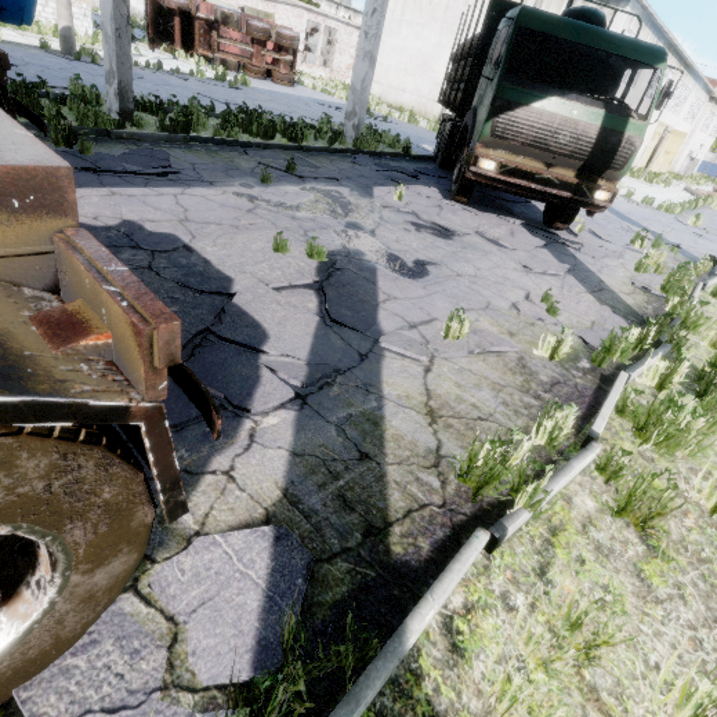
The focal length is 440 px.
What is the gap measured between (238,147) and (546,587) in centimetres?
1015

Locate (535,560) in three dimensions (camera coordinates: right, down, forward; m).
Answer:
(1.04, 1.18, 2.59)

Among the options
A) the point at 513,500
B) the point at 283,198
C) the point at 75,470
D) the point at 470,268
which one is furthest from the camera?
the point at 283,198

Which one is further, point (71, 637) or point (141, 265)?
point (141, 265)

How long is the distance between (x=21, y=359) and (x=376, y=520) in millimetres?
1958

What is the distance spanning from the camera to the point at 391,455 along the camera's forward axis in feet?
9.98

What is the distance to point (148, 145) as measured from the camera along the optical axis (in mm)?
8177

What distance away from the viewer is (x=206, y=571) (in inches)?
83.4

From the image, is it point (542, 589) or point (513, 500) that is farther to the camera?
point (513, 500)

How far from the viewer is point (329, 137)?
12.7 m

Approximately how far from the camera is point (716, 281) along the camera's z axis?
920cm

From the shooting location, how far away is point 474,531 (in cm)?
267

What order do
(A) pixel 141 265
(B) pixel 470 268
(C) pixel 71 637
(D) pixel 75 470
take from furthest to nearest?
(B) pixel 470 268 → (A) pixel 141 265 → (C) pixel 71 637 → (D) pixel 75 470

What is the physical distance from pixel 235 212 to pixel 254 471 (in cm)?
469

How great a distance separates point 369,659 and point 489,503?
1.25 meters

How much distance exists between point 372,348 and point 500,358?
1388mm

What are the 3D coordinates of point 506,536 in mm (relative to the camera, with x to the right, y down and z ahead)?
(865, 1035, 2586)

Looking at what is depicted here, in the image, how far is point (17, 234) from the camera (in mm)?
1458

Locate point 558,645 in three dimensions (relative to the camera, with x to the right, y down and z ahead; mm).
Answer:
(999, 1426, 2216)

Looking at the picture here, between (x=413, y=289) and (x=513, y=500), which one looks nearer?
(x=513, y=500)

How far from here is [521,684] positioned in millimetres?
1834

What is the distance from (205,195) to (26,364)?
6131 millimetres

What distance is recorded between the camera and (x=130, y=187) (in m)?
6.19
